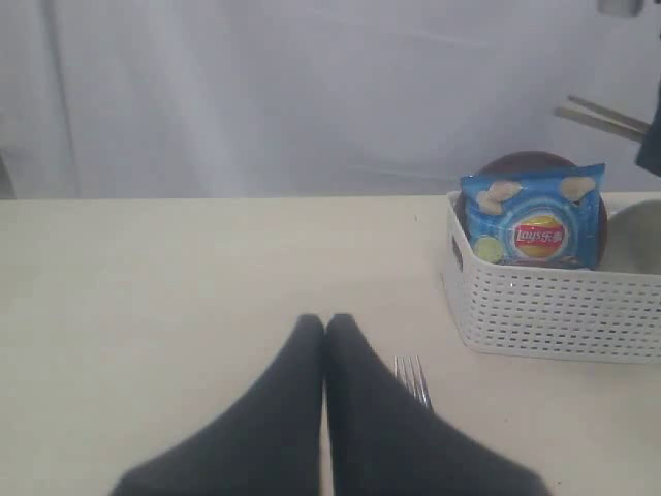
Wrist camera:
camera to the surface at (359, 278) distance pls
I need it in metres.
~0.546 m.
Next, the distance between the surface at (594, 180) and the surface at (544, 377). I need it in metres.
~0.165 m.
Pick the nearer of the surface at (546, 282) and the surface at (26, 83).
The surface at (546, 282).
Which has the lower depth value, the surface at (594, 180) or the surface at (62, 214)?
The surface at (594, 180).
Roughly how much farther back than the surface at (544, 377) is the surface at (24, 255)? I need it in metres.
~0.134 m.
